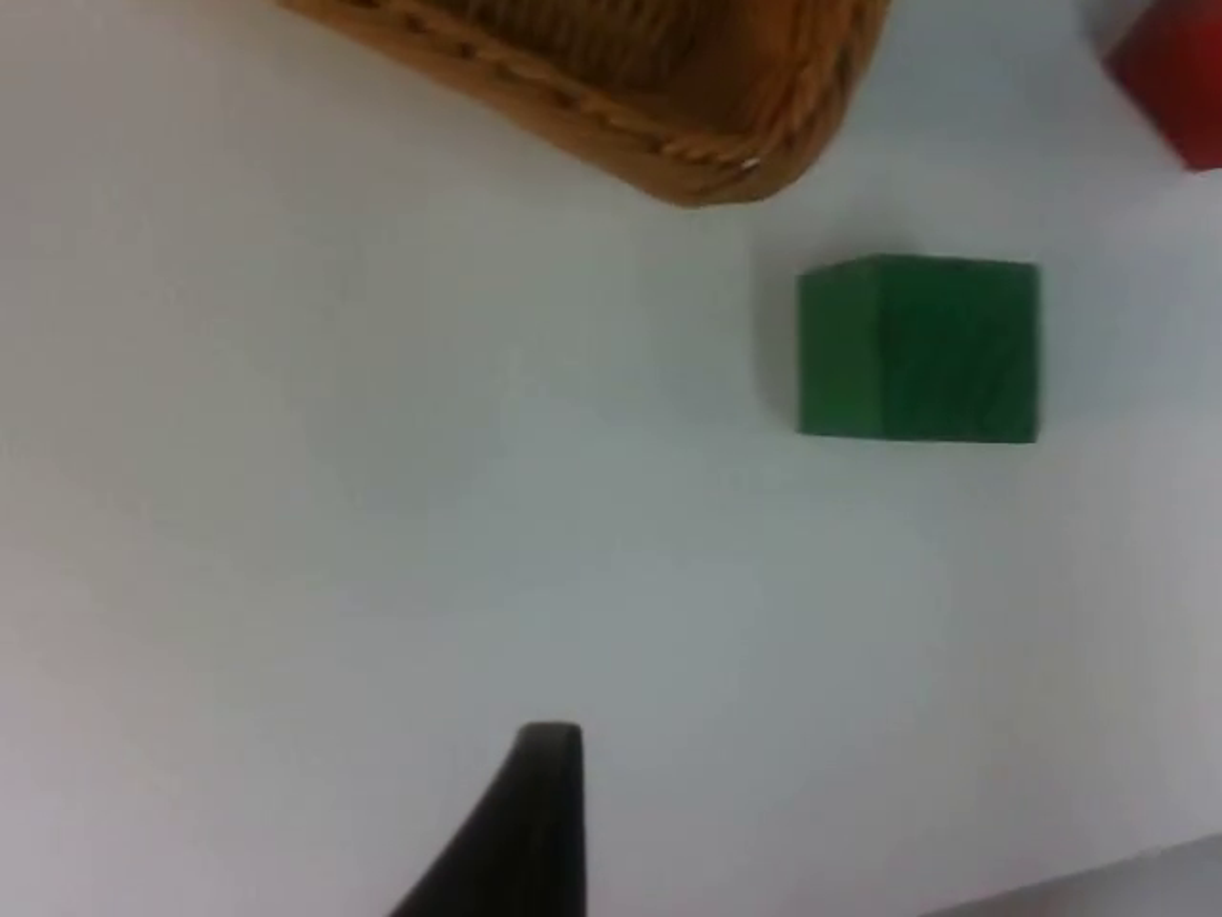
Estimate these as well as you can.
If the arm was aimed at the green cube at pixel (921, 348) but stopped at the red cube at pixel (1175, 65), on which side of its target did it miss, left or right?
Right.

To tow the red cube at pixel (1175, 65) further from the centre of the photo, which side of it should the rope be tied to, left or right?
Right.

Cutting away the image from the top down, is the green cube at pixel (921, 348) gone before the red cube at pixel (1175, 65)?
No.

